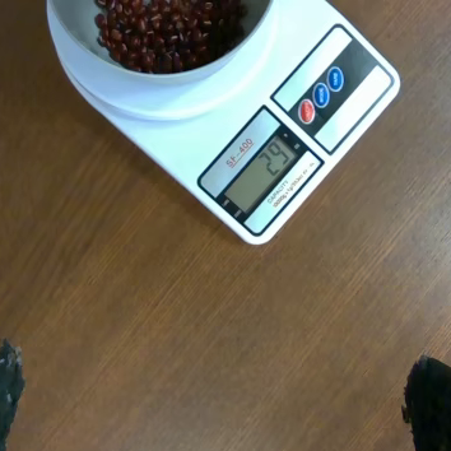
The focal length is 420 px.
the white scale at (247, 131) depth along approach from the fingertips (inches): 7.9
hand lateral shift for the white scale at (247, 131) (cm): 1.8 right
